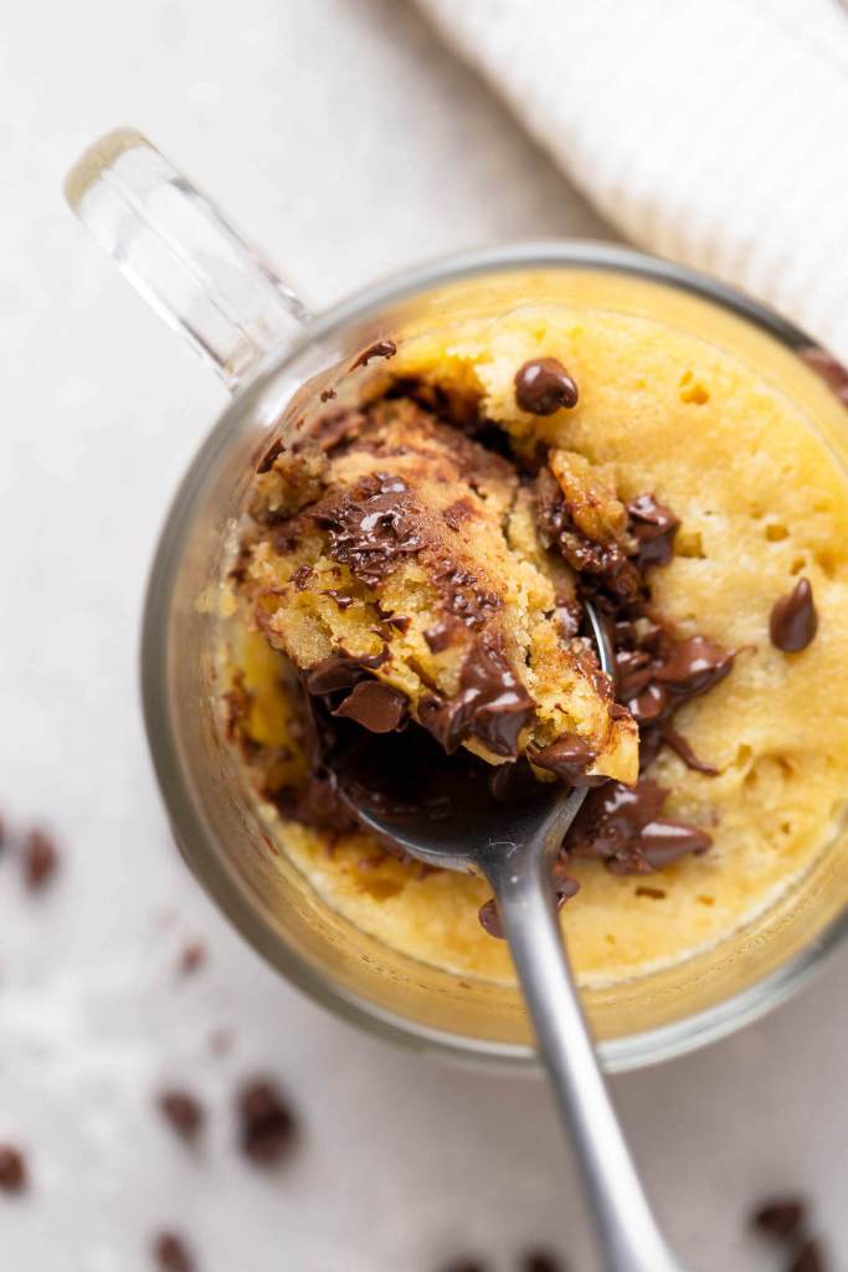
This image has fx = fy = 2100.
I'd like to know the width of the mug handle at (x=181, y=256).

approximately 1.3 cm

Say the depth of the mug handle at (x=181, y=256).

approximately 24.0 cm

